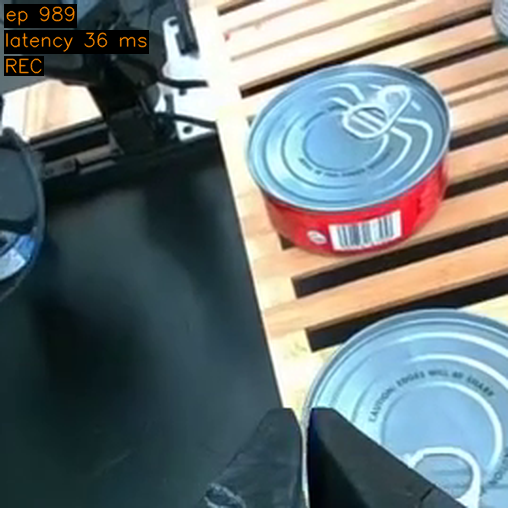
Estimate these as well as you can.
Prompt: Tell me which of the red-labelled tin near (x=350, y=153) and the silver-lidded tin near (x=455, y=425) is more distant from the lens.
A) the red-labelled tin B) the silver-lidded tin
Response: A

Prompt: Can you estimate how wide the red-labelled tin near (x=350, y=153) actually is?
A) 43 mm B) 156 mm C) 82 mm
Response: C

